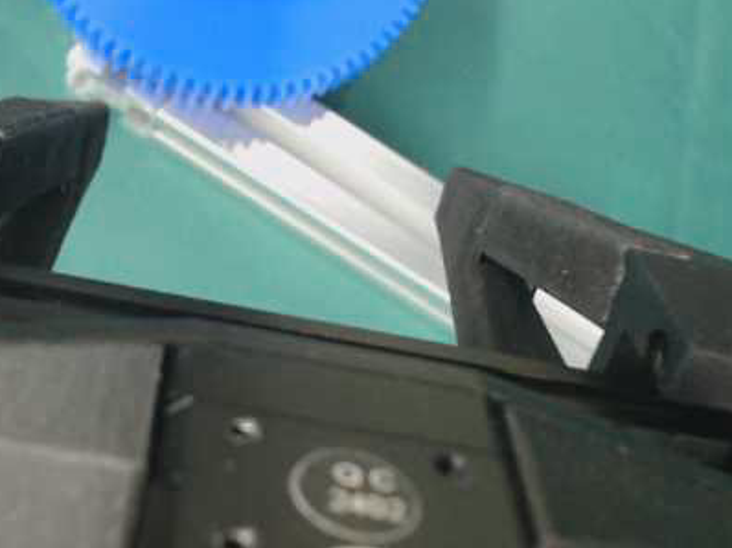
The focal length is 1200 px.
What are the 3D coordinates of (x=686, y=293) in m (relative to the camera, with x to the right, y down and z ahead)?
(0.034, 0.002, 0.132)

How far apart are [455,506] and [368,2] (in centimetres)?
25.2

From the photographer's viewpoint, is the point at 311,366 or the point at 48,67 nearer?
the point at 311,366

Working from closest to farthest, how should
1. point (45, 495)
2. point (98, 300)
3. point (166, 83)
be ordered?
point (45, 495) < point (98, 300) < point (166, 83)

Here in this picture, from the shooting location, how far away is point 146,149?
34.4cm

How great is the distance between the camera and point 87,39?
0.305 meters

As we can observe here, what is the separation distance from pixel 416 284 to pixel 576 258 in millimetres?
187

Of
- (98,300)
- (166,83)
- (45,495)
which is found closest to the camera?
(45,495)

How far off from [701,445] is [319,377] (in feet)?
0.164

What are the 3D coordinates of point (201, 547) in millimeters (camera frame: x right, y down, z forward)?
(-11, 18, 79)

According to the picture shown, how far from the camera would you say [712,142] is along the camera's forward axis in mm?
383

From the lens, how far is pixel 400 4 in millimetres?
325

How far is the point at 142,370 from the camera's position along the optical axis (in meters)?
0.096

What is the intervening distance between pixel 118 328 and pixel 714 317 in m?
0.063

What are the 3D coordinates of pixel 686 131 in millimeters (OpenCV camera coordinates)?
(100, -45, 382)

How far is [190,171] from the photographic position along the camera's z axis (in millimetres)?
345

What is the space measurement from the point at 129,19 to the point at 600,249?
0.631ft

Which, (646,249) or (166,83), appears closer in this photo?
(646,249)

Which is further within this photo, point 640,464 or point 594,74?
point 594,74

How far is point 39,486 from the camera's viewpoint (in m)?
0.085

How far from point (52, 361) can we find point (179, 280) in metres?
0.248

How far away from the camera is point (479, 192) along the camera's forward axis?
0.173m

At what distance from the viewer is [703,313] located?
0.128m
